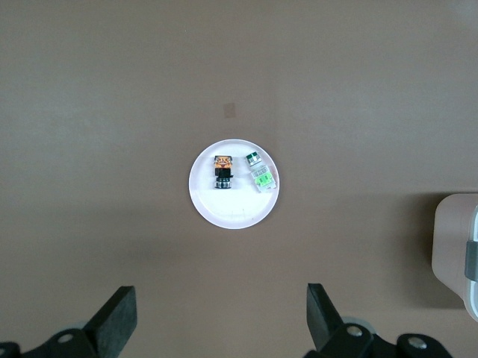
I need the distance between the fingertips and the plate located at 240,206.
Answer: 17.6 inches
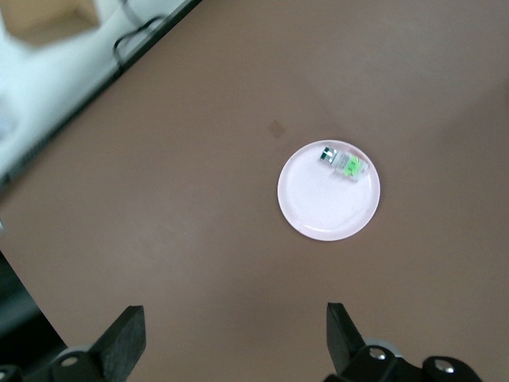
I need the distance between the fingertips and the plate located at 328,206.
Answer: 17.3 inches
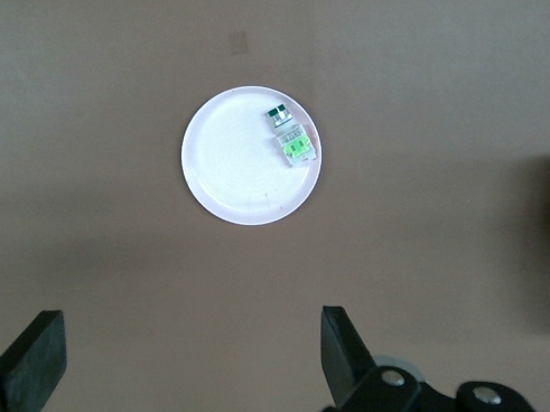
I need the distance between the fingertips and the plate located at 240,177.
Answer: 16.9 inches
